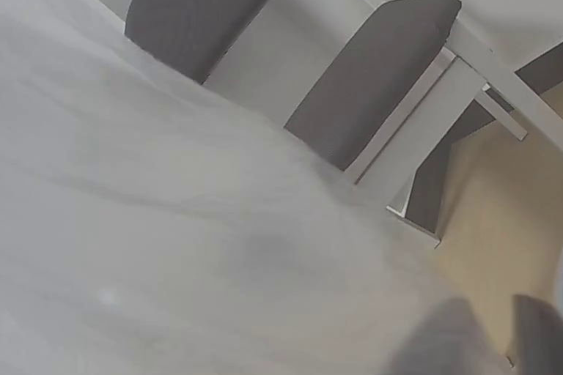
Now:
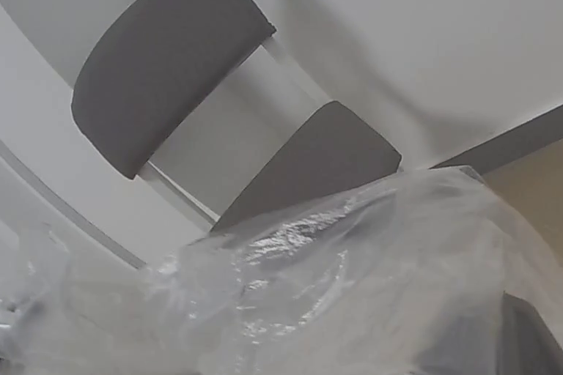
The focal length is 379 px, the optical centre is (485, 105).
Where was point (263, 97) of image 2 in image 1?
[321, 22]
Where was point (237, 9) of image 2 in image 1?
out of view
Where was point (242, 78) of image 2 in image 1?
[298, 5]
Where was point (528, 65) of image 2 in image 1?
out of view
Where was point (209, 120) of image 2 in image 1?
[268, 47]
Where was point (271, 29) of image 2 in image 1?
out of view
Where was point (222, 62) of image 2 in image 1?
out of view
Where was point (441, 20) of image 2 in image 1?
out of view
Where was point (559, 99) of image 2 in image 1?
out of view
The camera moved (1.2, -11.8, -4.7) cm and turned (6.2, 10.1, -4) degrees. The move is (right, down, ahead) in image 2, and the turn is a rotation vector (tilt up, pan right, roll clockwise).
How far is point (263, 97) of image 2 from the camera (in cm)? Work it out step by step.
Match in image 1: (321, 22)
Lens distortion: too large to triangulate
Depth by eye ≈ 82.1 cm
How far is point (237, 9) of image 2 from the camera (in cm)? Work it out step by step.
Match in image 1: out of view, so can't triangulate
Depth by eye ≈ 56.3 cm
